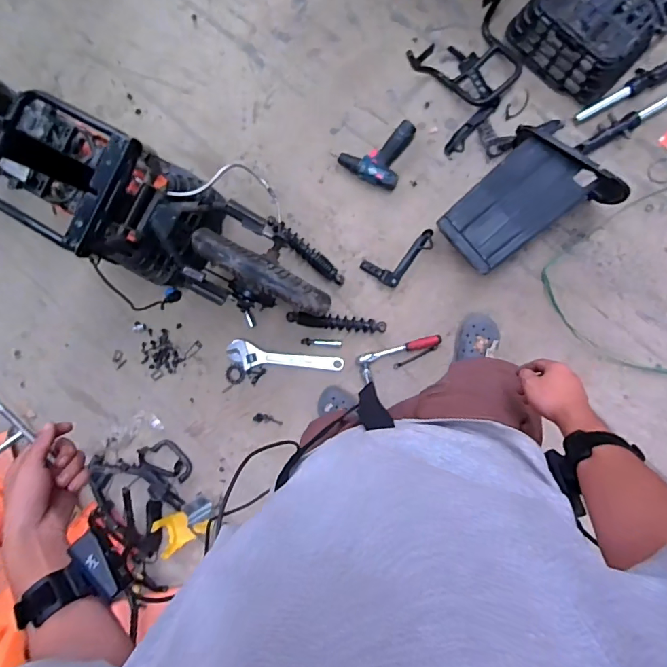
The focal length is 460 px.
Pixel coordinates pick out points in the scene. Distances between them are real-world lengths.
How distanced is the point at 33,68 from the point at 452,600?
1797 mm

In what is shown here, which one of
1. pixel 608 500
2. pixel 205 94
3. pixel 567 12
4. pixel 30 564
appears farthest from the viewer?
pixel 205 94

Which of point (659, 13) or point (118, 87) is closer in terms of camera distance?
point (659, 13)

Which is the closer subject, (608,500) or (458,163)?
(608,500)

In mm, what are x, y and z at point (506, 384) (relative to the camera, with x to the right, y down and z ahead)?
(259, 75, 695)

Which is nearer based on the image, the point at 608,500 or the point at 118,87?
the point at 608,500

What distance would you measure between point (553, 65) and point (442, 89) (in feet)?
0.910

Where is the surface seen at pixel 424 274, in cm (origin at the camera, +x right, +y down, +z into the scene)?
(25.3, -16.4, 128.5)

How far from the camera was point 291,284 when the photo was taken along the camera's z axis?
101.0 cm

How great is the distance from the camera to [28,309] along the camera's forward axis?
137.9 cm

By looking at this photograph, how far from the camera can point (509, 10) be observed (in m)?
1.219

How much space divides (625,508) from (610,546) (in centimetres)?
3.5

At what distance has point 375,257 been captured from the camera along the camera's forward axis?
1.335 metres

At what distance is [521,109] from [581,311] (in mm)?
571

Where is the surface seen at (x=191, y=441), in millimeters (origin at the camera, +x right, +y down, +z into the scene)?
(-421, 322, 1378)

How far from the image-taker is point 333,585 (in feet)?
0.905

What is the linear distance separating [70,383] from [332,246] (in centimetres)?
90.3

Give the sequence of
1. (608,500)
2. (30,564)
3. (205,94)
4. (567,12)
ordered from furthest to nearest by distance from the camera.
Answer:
(205,94), (567,12), (30,564), (608,500)

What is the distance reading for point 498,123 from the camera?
1248 millimetres

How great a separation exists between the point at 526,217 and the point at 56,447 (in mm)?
1036

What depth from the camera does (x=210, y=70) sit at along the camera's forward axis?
134.0 centimetres

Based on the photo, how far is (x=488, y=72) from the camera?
4.032 ft

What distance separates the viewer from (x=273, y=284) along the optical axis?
3.280 ft
